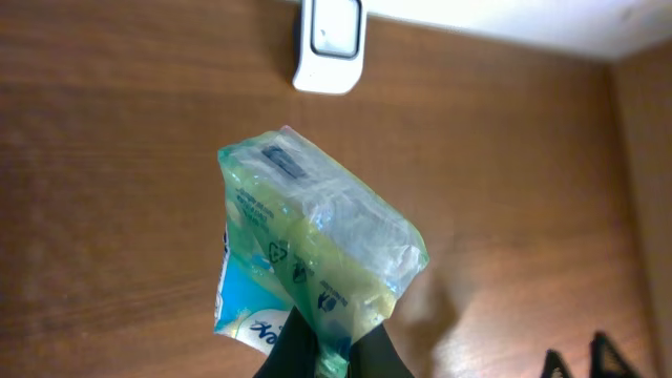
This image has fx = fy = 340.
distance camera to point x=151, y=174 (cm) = 40.8
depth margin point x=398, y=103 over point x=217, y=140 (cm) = 12.6
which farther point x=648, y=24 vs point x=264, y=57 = point x=648, y=24
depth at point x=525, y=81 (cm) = 71.4
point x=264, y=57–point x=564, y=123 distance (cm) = 67.0
